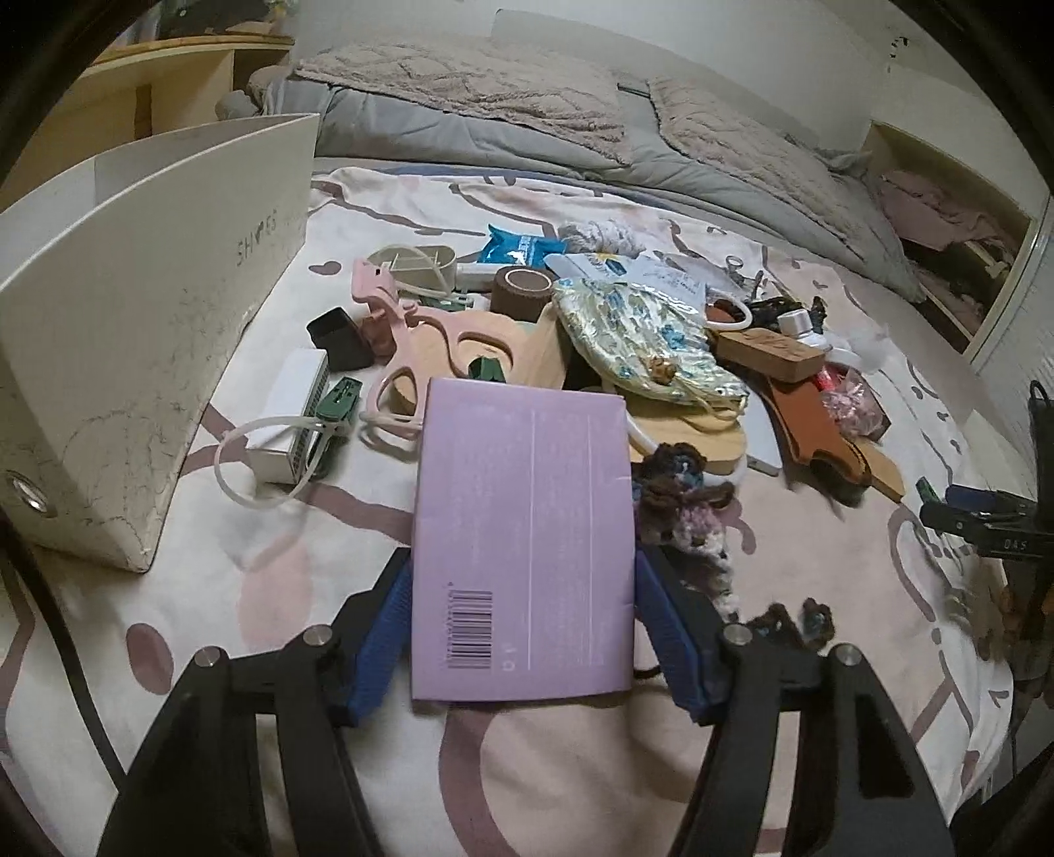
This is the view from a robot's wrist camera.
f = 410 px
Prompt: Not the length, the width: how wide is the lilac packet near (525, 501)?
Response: Approx. 0.064 m.

